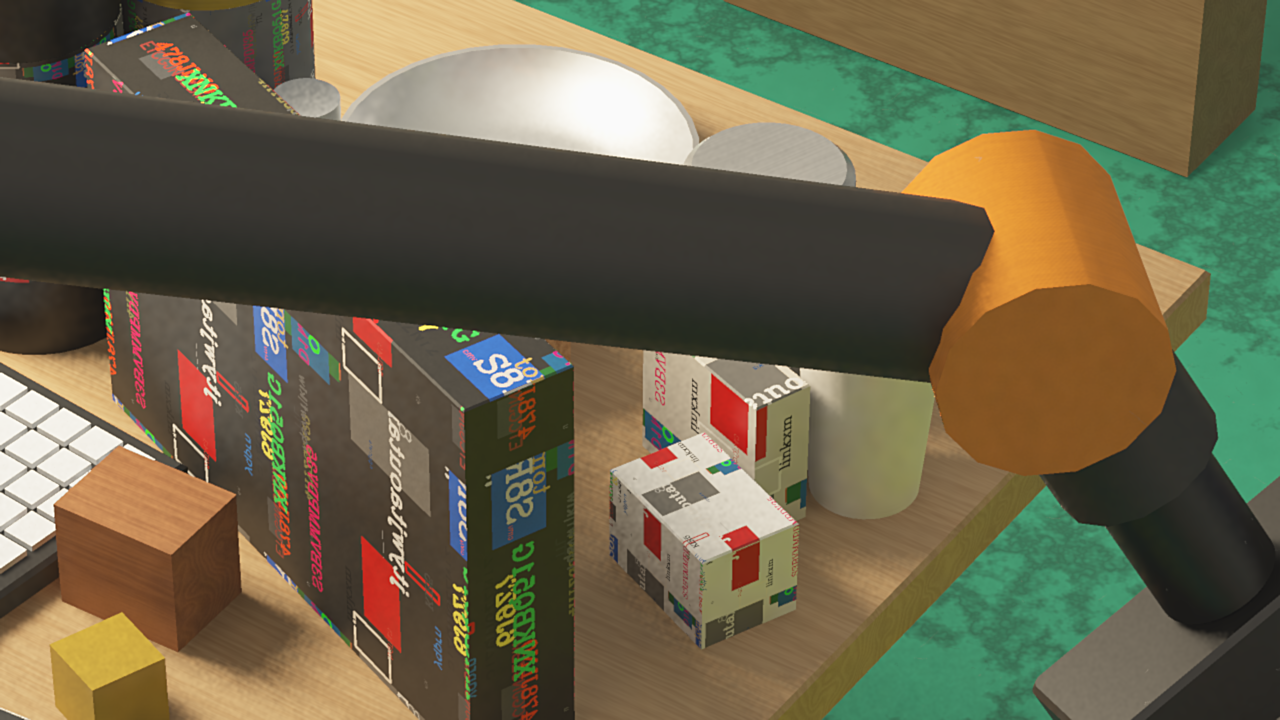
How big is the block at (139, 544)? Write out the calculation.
Real span ≈ 8.7 cm
Endpoints: (53, 507), (241, 588)
Span in the image = √((241 − 53)² + (588 − 507)²) = 205 px
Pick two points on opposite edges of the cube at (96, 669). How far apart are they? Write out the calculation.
Real span ≈ 4.6 cm
Endpoints: (52, 673), (165, 665)
Span in the image = √((165 − 52)² + (673 − 665)²) = 113 px
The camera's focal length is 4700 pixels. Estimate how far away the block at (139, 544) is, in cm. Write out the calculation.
Distance from the camera = focal length × real span ÷ span in the image = 4700 × 8.7 ÷ 205 = 199.5 cm
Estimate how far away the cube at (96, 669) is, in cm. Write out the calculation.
Distance from the camera = focal length × real span ÷ span in the image = 4700 × 4.6 ÷ 113 = 191.3 cm
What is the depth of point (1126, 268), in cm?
137.3
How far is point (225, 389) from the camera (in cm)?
192.6
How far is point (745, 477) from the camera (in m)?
1.926
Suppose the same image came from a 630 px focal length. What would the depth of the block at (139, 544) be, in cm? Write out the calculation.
Distance from the camera = focal length × real span ÷ span in the image = 630 × 8.7 ÷ 205 = 26.7 cm
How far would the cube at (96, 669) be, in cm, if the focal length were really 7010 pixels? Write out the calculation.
Distance from the camera = focal length × real span ÷ span in the image = 7010 × 4.6 ÷ 113 = 285.4 cm
